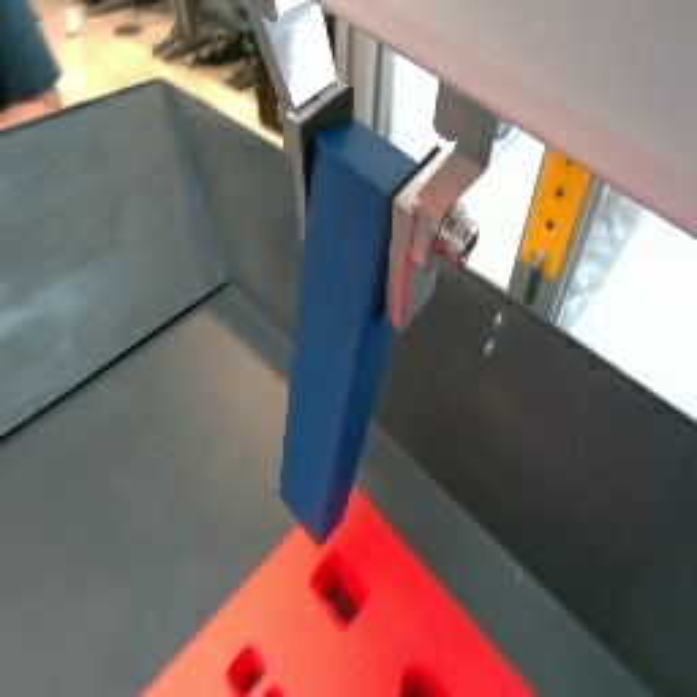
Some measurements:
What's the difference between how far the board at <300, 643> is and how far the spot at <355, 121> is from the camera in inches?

by 5.2 inches

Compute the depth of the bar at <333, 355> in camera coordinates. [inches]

I'd say 6.2 inches.

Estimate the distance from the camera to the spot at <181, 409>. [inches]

Roughly 16.9 inches.

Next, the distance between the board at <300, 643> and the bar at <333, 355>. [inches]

Somewhere around 7.1 inches.

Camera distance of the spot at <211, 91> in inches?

The camera is 110.0 inches from the spot at <211, 91>.

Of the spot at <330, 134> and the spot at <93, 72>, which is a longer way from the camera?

I'd go with the spot at <93, 72>.

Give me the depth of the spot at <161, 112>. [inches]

Its depth is about 20.3 inches.

